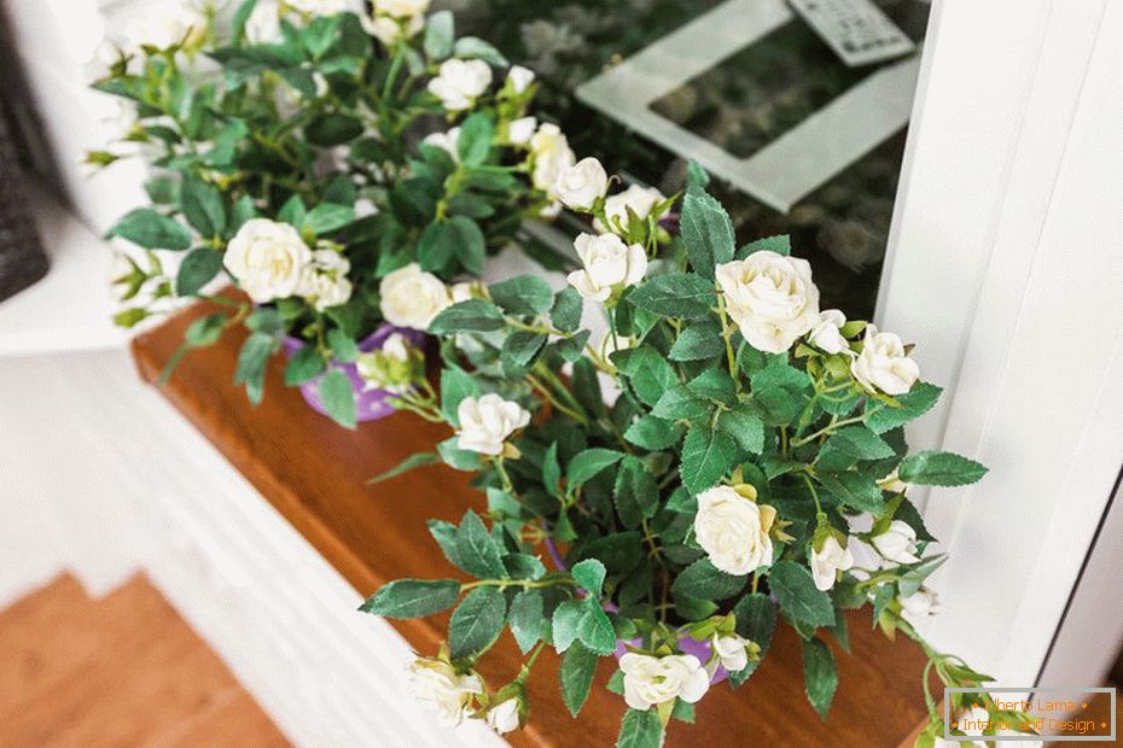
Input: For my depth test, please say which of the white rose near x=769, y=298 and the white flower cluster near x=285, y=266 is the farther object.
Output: the white flower cluster
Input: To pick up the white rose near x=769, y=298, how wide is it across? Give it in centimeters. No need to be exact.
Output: 4 cm
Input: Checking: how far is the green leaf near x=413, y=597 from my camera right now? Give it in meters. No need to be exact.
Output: 0.89 m
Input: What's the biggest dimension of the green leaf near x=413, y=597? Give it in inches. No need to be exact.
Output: 2 in
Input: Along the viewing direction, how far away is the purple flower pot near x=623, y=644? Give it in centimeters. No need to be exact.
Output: 94 cm
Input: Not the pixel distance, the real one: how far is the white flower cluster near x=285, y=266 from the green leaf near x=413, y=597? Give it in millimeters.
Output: 201 mm
